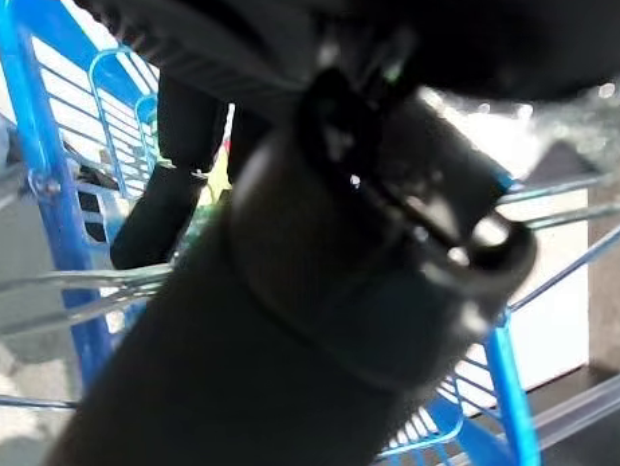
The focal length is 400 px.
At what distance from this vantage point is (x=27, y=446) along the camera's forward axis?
500 millimetres

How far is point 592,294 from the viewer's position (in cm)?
80.8

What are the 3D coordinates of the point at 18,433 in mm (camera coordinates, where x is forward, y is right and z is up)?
(497, -352, -243)

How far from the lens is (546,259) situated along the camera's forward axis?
76.7 centimetres

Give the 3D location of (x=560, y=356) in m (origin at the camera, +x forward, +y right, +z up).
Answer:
(0.803, 0.531, -0.262)

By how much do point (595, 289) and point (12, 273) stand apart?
99.2 cm

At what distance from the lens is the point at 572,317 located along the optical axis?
0.807 meters

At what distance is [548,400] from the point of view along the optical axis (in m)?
0.713

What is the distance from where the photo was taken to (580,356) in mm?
825

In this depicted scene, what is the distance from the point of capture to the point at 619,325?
76.1 cm

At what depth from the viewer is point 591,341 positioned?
32.28 inches

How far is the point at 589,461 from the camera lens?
0.650 m

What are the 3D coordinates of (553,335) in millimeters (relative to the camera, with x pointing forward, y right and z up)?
(792, 506, -212)
